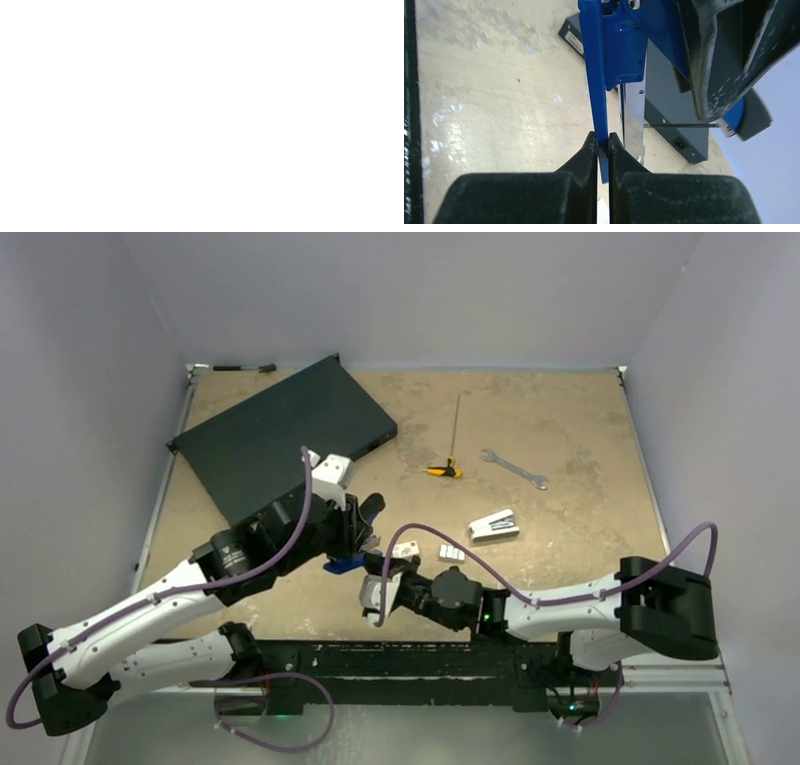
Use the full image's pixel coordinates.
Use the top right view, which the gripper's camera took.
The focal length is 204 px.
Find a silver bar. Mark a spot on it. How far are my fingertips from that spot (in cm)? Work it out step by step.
Where the fingertips would meet: pixel (603, 136), depth ≈ 15.0 cm
Silver bar: pixel (634, 112), depth ≈ 12.7 cm
Ahead = object depth - fingertip depth = 12.7 - 15.0 = -2.3 cm
Right of the fingertips ≈ 1.9 cm
Down from the fingertips ≈ -1.7 cm
Straight-line distance = √(ahead² + right² + down²) = √((-2.3)² + 1.9² + (-1.7)²) = 3.4 cm
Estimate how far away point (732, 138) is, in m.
0.638
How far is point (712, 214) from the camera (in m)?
0.030
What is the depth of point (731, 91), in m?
0.104
